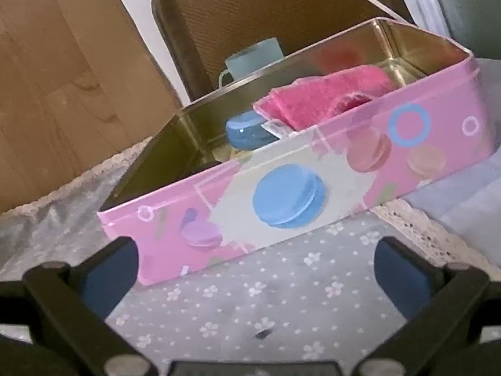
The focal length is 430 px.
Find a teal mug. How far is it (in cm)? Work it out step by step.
Position in the image: (258, 55)
Endpoints: (219, 75), (279, 45)
Apparent size = √((279 - 219)² + (75 - 45)²) = 67 px
Real size ≈ 9.5 cm
Distance = focal length × real size / apparent size = 430 × 9.5 / 67 = 61.0 cm
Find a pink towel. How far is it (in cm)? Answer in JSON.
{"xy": [307, 102], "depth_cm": 42.0}
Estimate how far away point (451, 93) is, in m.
0.25
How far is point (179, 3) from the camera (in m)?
0.58
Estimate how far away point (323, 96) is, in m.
0.43
